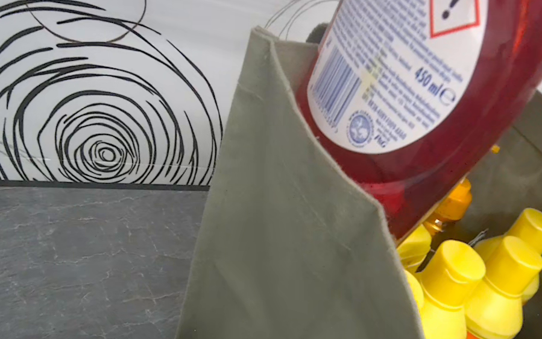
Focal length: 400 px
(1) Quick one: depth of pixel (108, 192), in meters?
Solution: 0.544 m
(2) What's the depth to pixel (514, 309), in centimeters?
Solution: 23.1 cm
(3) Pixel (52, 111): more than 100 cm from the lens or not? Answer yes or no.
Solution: no
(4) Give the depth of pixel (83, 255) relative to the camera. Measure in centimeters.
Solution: 45.7 cm
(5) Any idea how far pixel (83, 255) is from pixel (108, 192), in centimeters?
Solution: 10.6 cm
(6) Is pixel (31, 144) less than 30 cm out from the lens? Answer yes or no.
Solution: no
